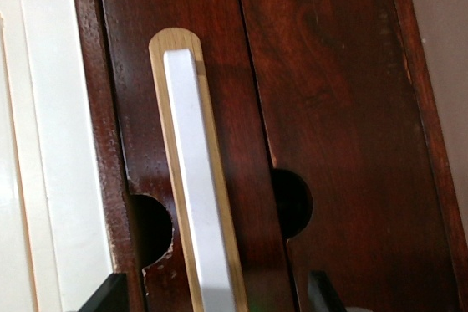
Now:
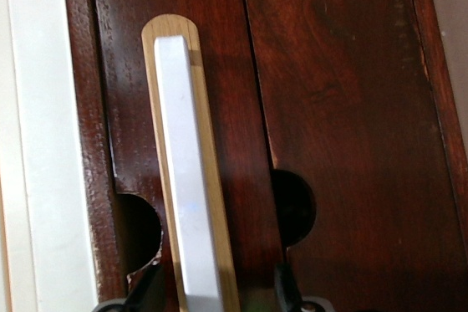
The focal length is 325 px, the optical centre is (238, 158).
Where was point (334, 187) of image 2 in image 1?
[328, 183]
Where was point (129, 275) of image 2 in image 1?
[143, 269]
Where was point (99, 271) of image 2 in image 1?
[116, 266]
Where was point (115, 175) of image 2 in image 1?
[128, 177]
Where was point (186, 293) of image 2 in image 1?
[200, 284]
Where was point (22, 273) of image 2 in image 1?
[45, 269]
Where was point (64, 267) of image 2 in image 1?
[84, 263]
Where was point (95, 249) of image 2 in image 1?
[112, 246]
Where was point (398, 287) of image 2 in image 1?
[387, 272]
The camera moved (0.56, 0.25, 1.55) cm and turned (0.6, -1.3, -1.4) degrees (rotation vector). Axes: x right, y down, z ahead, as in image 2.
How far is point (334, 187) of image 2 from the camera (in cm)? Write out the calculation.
Same point in image 1: (328, 183)
Lens distortion: small
With the camera's turn undone = (328, 183) rotated by (-0.6, 1.3, 1.4) degrees = (335, 189)
Disparity in y = 189 - 187 = 2 px, too small to triangulate
Estimated depth ≈ 17.1 cm
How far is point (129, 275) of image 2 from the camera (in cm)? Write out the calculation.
Same point in image 1: (143, 269)
Lens distortion: small
With the camera's turn undone = (143, 269) rotated by (-0.6, 1.3, 1.4) degrees = (148, 270)
Disparity in x = 148 - 129 = 19 px
Pixels from centre = 148 - 238 = -90 px
Depth = (focal length × move right - pixels from centre × move ahead) / disparity = (325 × 0.56 - (-90) × 1.55) / 19 = (182 - (-139.5)) / 19 = 321.5 / 19 = 16.9 cm
